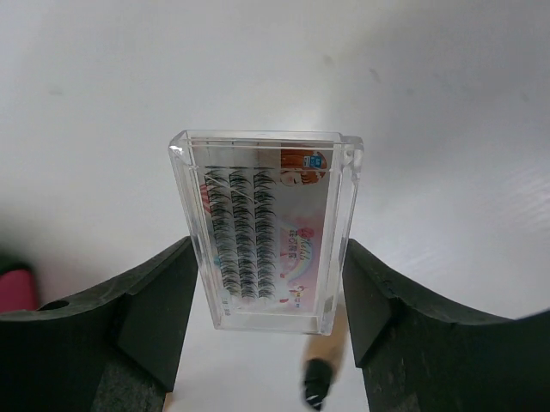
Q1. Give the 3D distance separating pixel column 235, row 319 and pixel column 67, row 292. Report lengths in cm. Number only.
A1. 34.4

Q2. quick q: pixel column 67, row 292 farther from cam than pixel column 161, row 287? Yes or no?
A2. Yes.

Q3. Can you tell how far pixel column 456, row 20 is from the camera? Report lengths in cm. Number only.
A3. 22.0

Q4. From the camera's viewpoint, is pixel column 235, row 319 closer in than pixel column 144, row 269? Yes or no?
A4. No.

